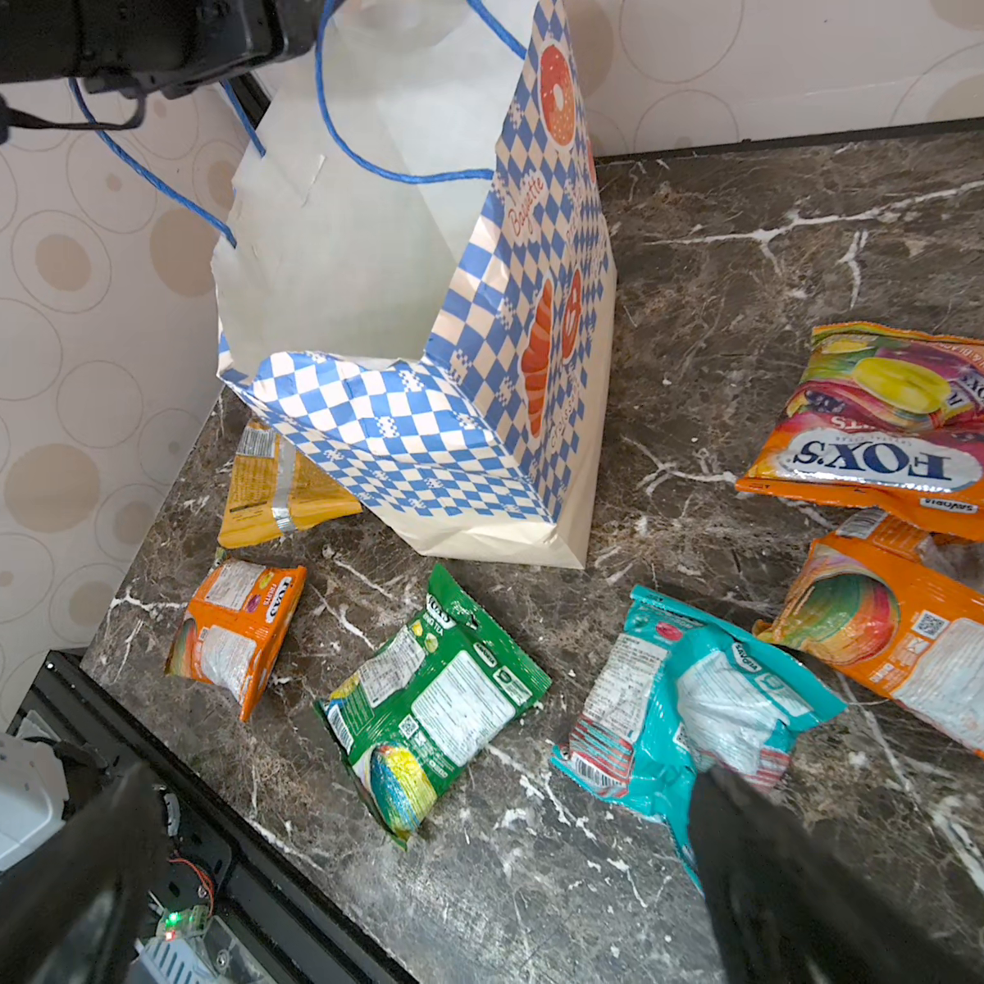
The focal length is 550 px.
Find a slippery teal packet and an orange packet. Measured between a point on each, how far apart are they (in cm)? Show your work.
Slippery teal packet: pixel (699, 694), depth ≈ 33.8 cm
Orange packet: pixel (245, 599), depth ≈ 54.1 cm
Gap across the image ≈ 34.5 cm
Depth gap = 54.1 - 33.8 = 20.3 cm
Total distance = sqrt(gap across the image^2 + depth gap^2) = sqrt(34.5^2 + 20.3^2) = 40.0 cm
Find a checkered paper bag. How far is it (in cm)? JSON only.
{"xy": [437, 391], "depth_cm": 24.5}
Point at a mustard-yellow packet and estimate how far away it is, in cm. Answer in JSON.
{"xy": [284, 497], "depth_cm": 53.9}
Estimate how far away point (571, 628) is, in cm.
42.9
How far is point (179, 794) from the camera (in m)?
0.53
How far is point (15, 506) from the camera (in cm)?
65.0
